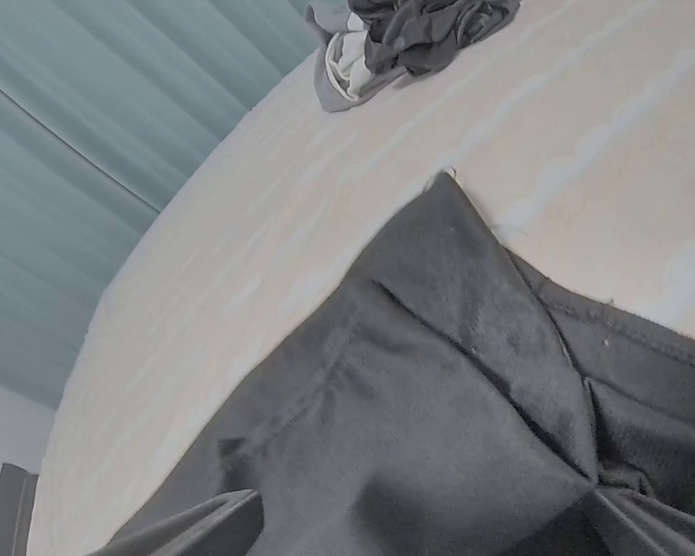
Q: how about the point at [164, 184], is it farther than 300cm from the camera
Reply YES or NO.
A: NO.
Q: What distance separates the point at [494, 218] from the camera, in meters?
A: 0.157m.
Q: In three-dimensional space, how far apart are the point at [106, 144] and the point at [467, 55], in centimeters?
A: 156.9cm.
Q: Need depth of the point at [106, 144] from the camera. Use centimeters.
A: 134.1cm.
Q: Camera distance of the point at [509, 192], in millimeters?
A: 159mm.
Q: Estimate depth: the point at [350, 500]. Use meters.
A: 0.111m.
